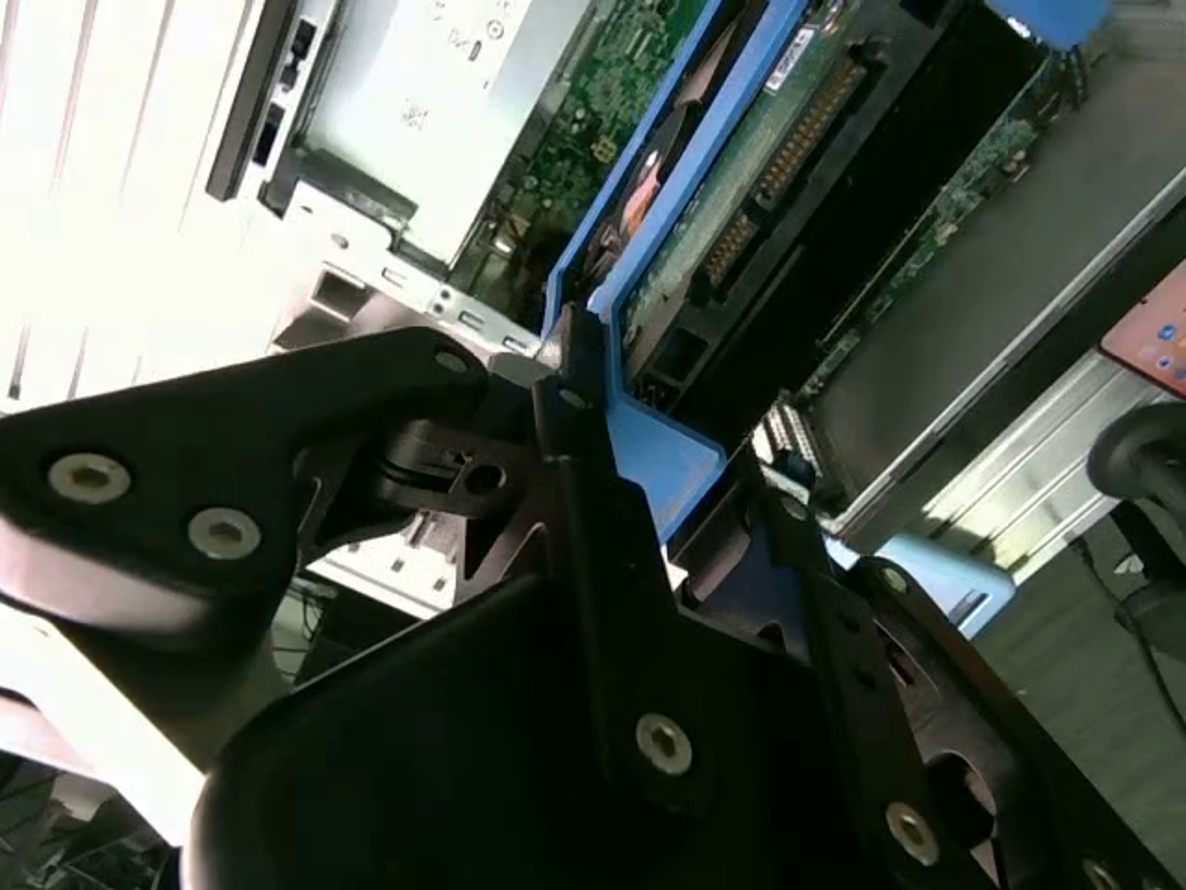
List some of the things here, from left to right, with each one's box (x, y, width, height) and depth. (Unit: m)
- green circuit board: [450, 0, 256, 310], 0.437 m
- blue plastic bracket: [543, 0, 565, 541], 0.131 m
- green circuit board: [623, 2, 237, 347], 0.118 m
- green circuit board: [799, 113, 242, 286], 0.423 m
- smartphone: [1101, 261, 85, 136], 0.484 m

